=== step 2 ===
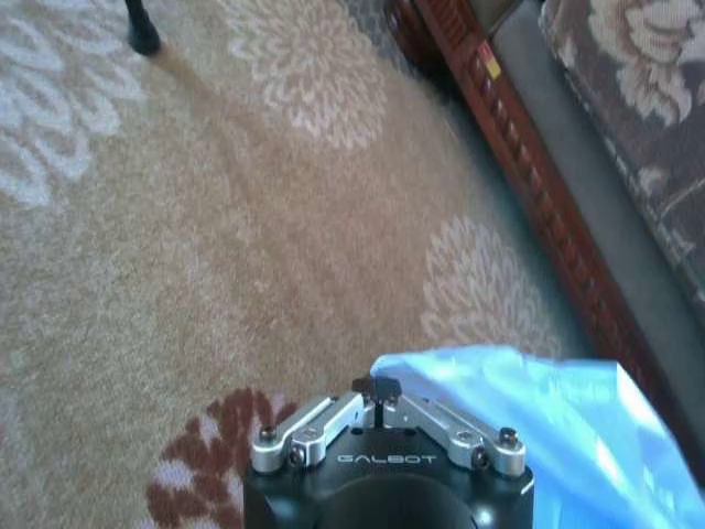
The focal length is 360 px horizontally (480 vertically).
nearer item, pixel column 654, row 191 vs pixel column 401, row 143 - pixel column 654, row 191
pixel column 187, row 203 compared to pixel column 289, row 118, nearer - pixel column 187, row 203
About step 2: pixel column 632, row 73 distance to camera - 20.3 in
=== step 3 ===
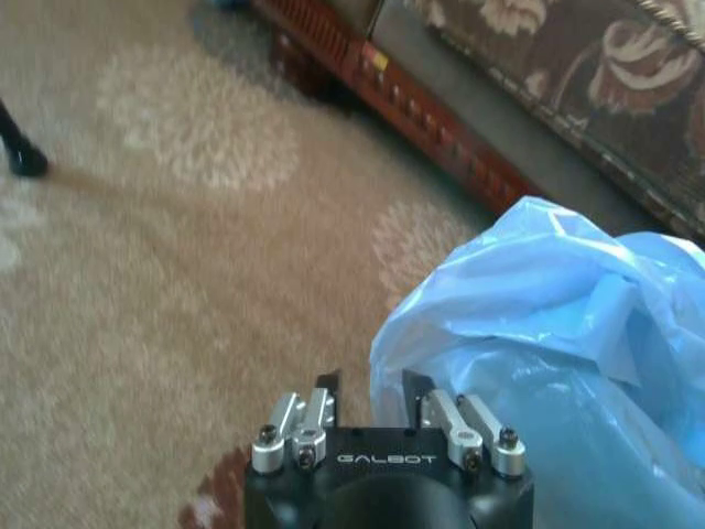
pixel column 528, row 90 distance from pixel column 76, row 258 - 26.4 in
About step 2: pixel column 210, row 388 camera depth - 13.8 in
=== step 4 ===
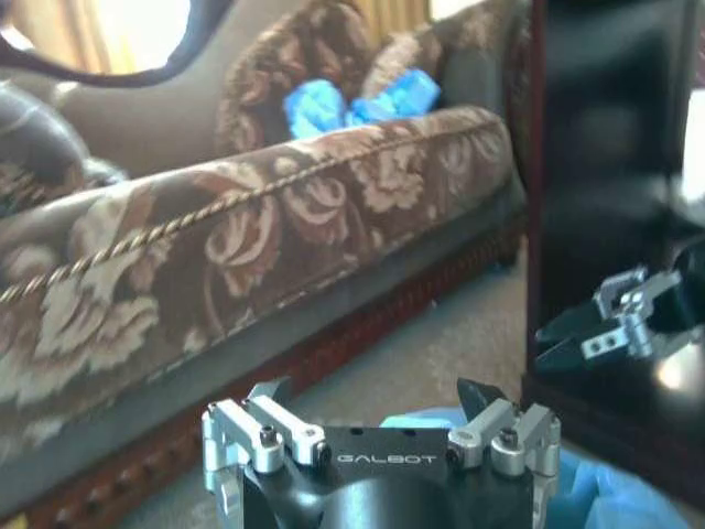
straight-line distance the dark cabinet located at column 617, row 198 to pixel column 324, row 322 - 29.5 in
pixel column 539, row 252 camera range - 26.3 in
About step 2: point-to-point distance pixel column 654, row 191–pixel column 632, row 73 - 5.4 in
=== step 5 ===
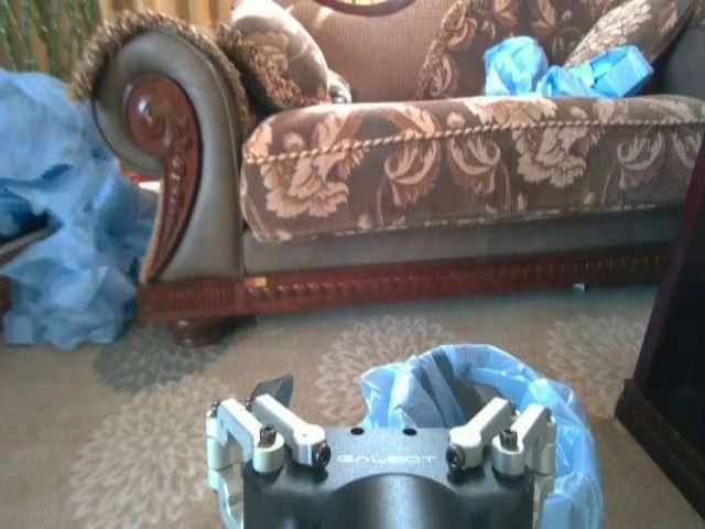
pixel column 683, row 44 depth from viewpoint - 42.7 in
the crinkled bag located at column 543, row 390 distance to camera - 17.6 in
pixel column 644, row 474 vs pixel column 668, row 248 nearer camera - pixel column 644, row 474
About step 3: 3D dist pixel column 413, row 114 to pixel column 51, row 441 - 27.2 in
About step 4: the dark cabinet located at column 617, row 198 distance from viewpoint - 34.5 in
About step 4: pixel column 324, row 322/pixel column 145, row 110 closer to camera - pixel column 324, row 322
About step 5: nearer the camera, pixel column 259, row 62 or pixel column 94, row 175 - pixel column 259, row 62
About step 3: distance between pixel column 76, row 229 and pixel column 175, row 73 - 13.9 in
